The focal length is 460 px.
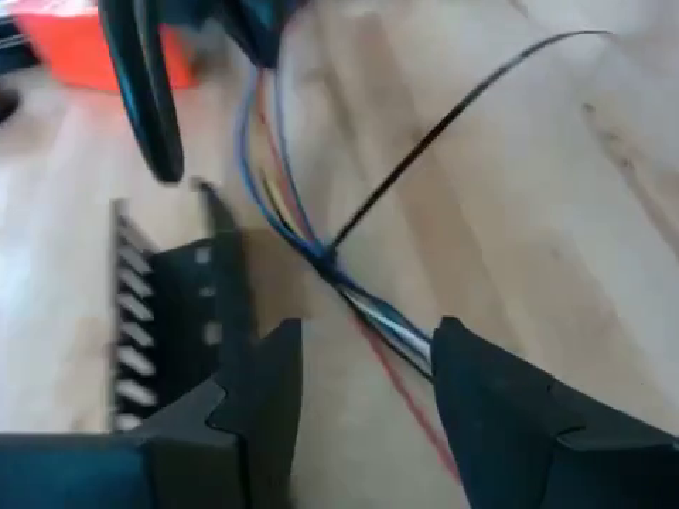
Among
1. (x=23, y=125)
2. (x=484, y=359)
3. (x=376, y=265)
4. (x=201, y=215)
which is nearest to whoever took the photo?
(x=484, y=359)

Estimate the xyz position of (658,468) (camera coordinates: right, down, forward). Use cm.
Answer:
(3.0, 2.0, 4.3)

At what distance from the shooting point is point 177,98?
34.8cm

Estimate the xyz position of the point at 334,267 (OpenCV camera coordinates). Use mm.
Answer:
(-3, 7, 233)

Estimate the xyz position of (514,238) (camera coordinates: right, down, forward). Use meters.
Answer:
(0.085, -0.008, 0.227)

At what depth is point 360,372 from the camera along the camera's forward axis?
0.654 feet

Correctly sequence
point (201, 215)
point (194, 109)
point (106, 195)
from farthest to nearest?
point (194, 109) > point (106, 195) > point (201, 215)

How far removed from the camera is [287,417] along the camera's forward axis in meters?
0.08

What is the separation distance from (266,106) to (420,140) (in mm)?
116

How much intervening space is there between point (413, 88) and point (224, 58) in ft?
0.54

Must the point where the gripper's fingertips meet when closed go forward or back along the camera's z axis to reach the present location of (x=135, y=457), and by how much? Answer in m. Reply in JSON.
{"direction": "back", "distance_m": 0.076}

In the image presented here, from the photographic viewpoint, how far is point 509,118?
0.28 m

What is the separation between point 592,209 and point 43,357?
0.944 ft

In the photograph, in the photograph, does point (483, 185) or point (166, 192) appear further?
point (166, 192)

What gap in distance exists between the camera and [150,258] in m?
0.25

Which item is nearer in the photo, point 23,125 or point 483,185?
point 483,185

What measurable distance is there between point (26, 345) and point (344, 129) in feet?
0.72

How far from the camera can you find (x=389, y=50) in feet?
1.11

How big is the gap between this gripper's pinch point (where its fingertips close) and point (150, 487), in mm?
78

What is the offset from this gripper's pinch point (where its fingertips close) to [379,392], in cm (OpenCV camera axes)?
(1.0, 3.8, 8.3)

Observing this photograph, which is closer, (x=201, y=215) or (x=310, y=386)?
(x=310, y=386)

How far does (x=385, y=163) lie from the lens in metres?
0.27

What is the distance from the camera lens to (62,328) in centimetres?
24.0

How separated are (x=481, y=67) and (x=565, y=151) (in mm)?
93

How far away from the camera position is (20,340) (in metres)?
0.24

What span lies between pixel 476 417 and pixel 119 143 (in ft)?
1.07

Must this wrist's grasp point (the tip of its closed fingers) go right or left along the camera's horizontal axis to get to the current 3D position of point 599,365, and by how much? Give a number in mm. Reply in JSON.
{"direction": "right", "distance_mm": 97}
